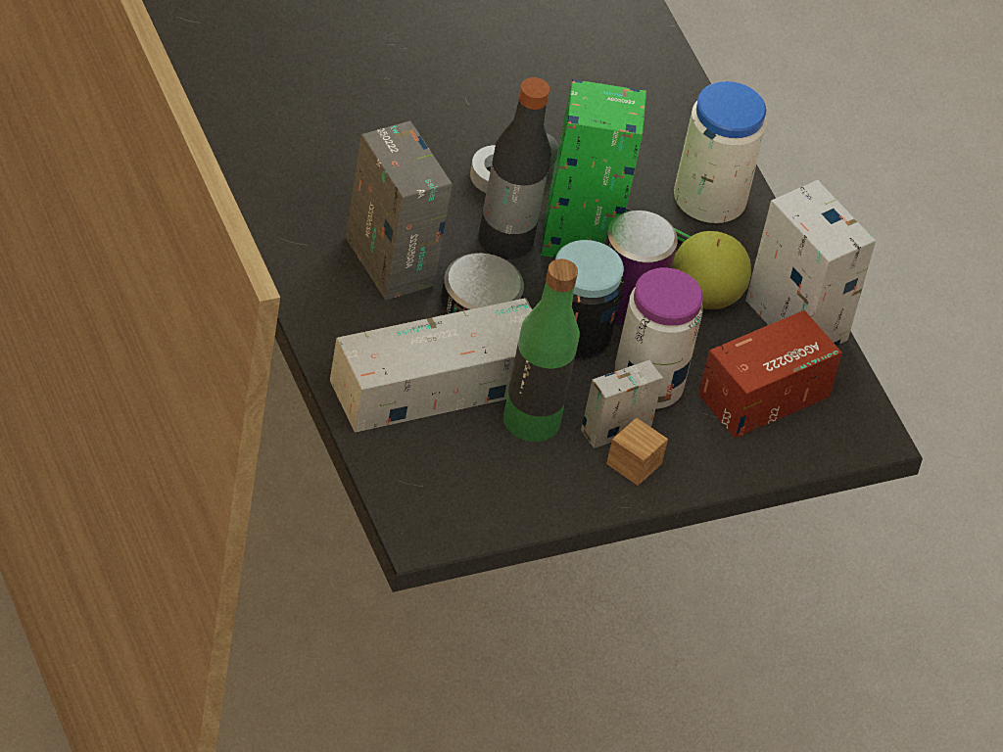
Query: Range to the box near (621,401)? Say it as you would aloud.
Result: four hundred sixty-nine centimetres
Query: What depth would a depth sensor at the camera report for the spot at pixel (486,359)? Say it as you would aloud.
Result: four hundred seventy centimetres
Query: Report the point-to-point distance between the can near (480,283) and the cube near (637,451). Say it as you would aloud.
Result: twenty-seven centimetres
